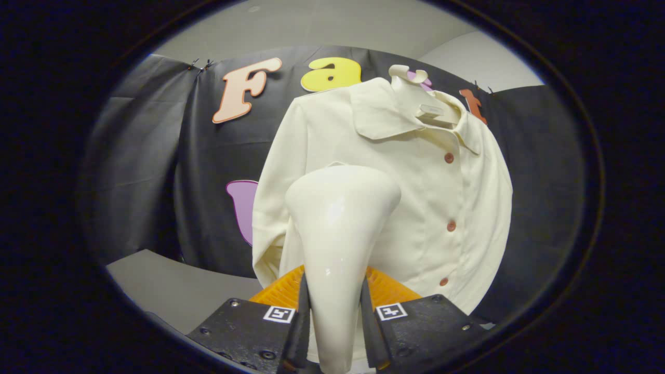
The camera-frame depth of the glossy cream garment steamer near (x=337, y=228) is 10.6 centimetres.
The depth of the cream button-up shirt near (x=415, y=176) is 17.1 centimetres.
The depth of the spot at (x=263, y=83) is 45.9 centimetres.
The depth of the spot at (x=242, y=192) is 50.2 centimetres.
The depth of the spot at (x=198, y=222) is 45.7 centimetres.
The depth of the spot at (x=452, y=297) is 16.9 centimetres.
